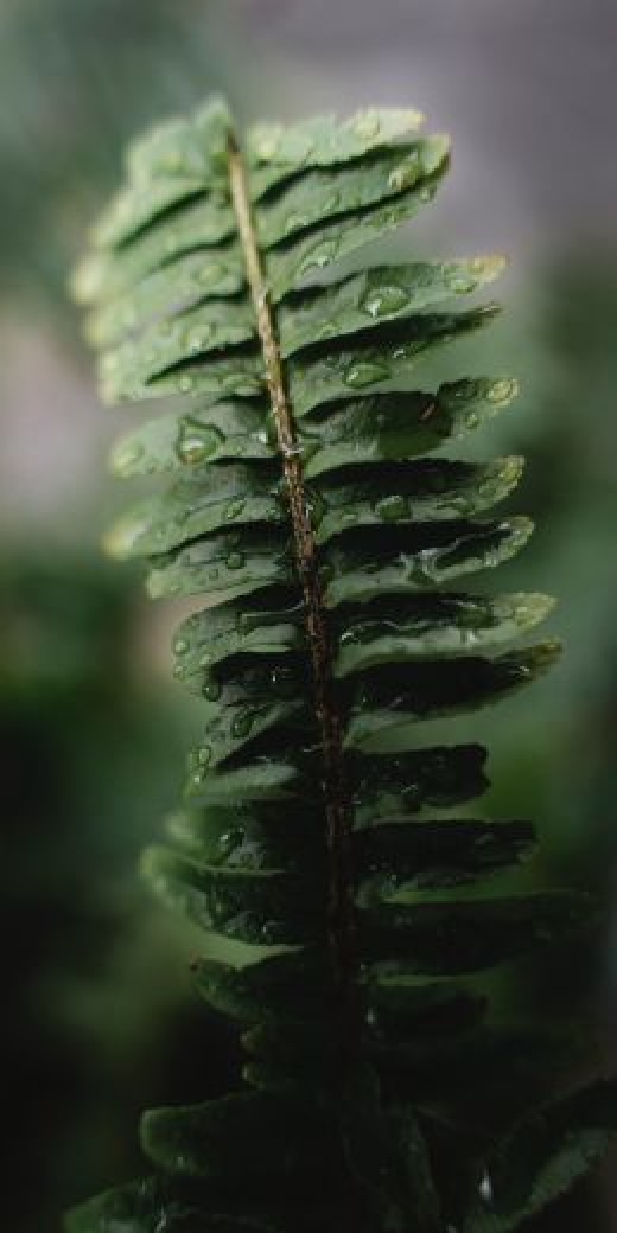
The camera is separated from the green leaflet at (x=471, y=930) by 23 centimeters.
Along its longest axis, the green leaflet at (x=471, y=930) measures 3 centimeters.
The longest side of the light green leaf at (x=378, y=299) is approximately 3 centimeters.
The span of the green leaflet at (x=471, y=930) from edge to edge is 1 centimeter.
